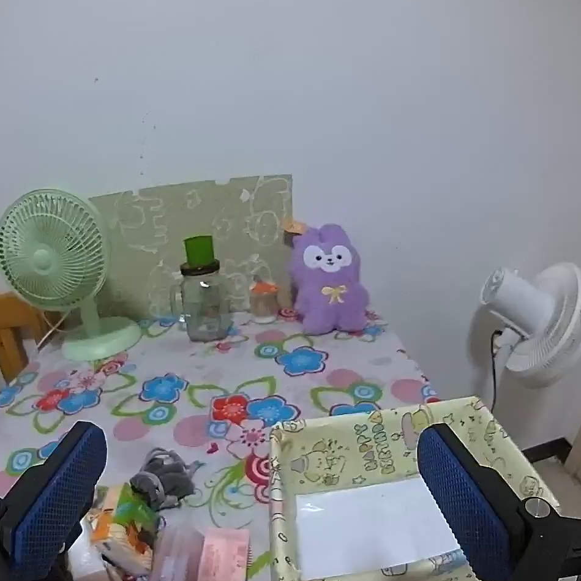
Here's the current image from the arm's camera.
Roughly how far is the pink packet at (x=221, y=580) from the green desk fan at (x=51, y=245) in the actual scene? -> 0.528 metres
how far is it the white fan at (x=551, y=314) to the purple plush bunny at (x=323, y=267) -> 0.503 metres
